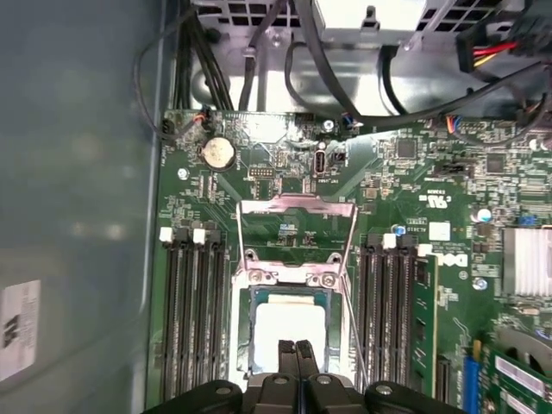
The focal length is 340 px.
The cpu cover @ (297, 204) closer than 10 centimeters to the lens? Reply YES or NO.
NO
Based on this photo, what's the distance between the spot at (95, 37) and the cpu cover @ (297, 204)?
14.0 centimeters
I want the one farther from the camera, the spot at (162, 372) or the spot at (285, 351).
the spot at (162, 372)
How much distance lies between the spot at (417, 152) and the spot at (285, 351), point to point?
15.5 centimeters
